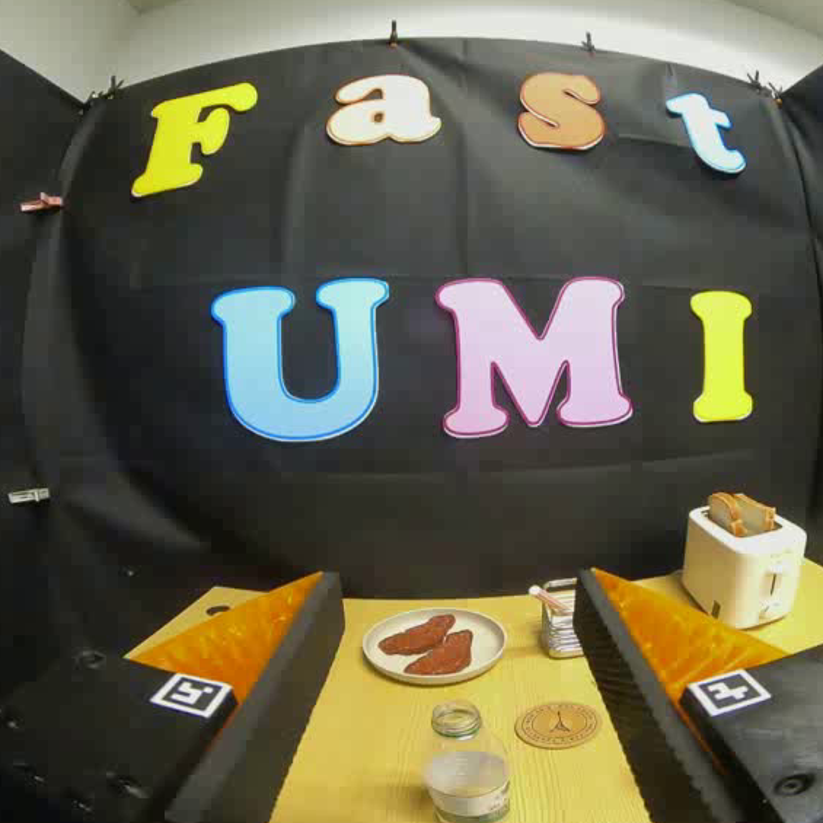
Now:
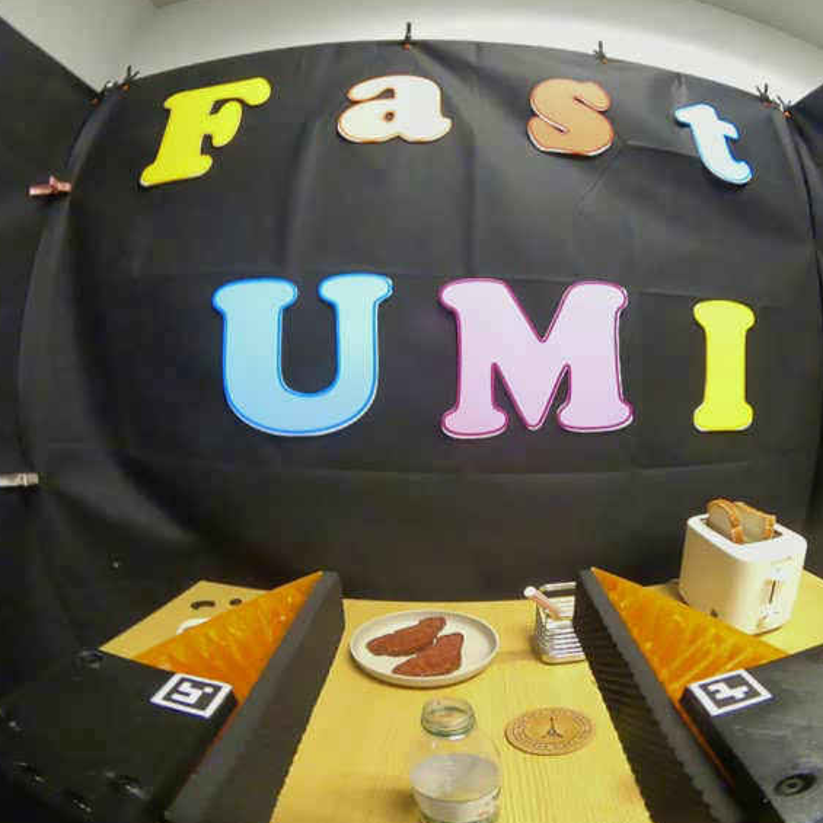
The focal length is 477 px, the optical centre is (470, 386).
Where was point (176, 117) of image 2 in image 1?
[164, 126]
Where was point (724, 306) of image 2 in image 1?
[721, 297]
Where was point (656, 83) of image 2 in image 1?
[646, 74]
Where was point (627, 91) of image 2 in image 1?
[616, 82]
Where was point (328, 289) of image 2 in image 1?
[325, 294]
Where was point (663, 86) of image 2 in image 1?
[653, 77]
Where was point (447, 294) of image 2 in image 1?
[444, 296]
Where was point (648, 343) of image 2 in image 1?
[646, 336]
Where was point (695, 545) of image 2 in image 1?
[697, 537]
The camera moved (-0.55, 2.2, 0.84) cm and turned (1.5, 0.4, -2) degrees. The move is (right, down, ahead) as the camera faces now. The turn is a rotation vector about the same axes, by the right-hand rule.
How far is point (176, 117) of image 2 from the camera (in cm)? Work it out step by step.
Same point in image 1: (164, 126)
Lens distortion: too large to triangulate
Estimated depth ≈ 74.6 cm
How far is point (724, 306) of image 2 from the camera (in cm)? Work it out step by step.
Same point in image 1: (721, 297)
Lens distortion: too large to triangulate
Estimated depth ≈ 86.6 cm
